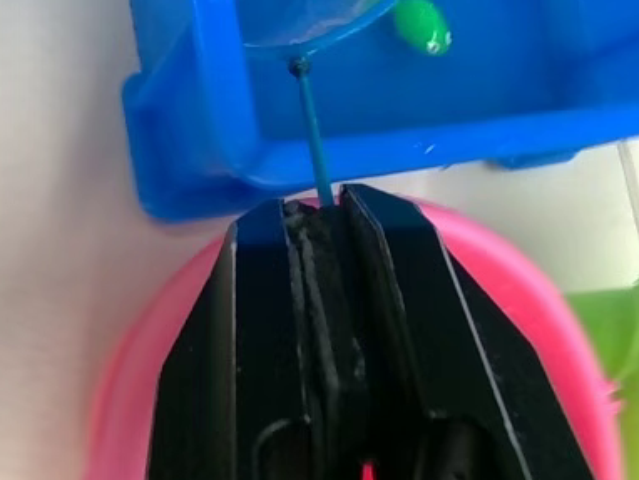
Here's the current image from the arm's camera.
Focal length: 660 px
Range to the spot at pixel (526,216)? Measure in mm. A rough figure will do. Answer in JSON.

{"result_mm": 268}

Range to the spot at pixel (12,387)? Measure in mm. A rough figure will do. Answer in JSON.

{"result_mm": 179}

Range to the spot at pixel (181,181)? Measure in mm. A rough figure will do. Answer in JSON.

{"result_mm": 195}

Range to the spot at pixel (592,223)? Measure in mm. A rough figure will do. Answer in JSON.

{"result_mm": 283}

